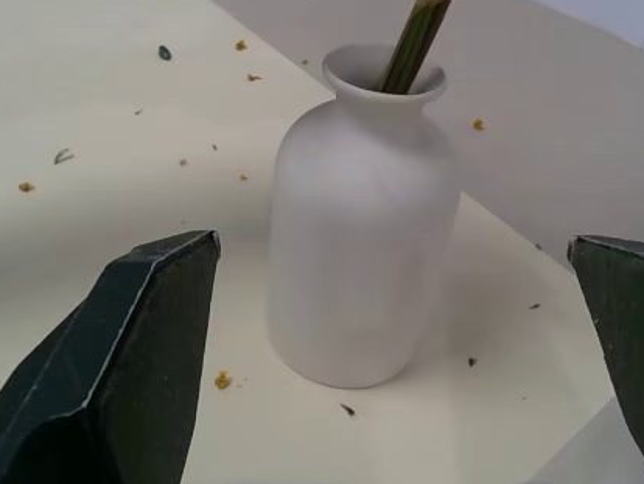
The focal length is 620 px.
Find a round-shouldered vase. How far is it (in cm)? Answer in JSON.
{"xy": [363, 252], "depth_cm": 23.0}
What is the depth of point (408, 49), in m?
0.218
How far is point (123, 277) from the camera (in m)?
0.074
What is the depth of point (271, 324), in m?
0.281
